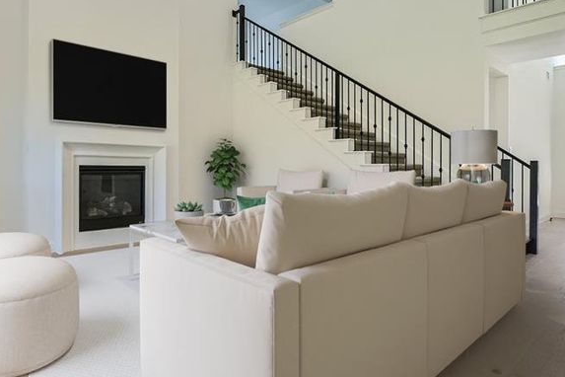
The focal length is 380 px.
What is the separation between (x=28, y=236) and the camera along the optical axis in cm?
266

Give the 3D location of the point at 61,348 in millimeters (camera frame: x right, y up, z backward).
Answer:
(-1164, -843, -1863)

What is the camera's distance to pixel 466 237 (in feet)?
7.13

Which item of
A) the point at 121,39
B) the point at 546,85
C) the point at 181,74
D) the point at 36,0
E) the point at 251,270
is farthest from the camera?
the point at 546,85

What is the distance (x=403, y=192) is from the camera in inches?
68.6

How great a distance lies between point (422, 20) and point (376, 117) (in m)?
1.51

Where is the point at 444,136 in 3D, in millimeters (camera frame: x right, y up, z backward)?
(2067, 700, -5383)

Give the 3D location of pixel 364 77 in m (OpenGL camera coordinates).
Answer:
(1.27, 1.82, -6.38)

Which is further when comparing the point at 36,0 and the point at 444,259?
the point at 36,0

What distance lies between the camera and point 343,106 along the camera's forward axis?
6.56m

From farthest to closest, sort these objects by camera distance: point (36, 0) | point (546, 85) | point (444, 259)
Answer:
point (546, 85) → point (36, 0) → point (444, 259)

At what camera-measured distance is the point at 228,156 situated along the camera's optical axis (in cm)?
579

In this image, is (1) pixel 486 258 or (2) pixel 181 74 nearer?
(1) pixel 486 258

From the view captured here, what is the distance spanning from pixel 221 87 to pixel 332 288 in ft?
17.4

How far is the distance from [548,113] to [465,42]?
3988 mm

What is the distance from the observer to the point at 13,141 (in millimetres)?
3977

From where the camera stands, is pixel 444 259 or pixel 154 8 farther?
pixel 154 8

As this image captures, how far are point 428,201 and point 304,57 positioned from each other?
19.2 ft

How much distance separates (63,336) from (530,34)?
5663 mm

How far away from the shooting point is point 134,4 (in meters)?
4.52

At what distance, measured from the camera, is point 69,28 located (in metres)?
3.94

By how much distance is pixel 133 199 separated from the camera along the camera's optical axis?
4.70m

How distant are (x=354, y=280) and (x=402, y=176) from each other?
10.8 ft
